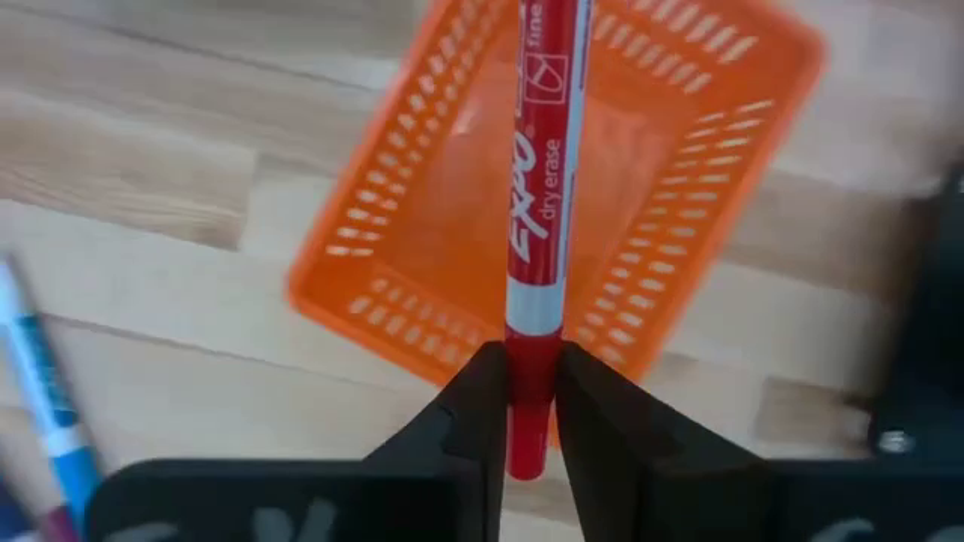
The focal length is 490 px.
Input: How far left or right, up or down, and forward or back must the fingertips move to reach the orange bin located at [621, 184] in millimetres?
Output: right: 48 millimetres, up: 18 millimetres and forward: 110 millimetres
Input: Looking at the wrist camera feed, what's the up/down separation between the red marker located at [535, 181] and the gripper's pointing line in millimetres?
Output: up: 41 millimetres
